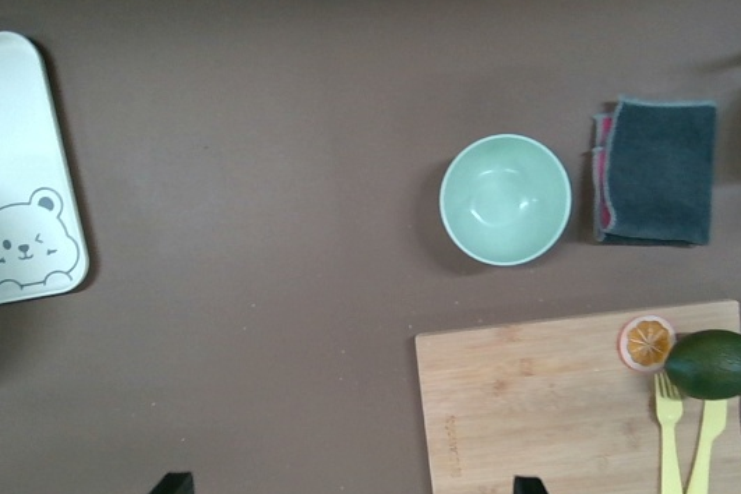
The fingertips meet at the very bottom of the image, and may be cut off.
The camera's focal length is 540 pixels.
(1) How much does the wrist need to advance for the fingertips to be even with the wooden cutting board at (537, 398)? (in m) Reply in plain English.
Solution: The approach-axis offset between the TCP and the wooden cutting board at (537, 398) is 0.384 m.
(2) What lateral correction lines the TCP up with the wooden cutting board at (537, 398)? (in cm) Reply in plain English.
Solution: The lateral move that lines the hand up with the wooden cutting board at (537, 398) is 16.3 cm to the right.
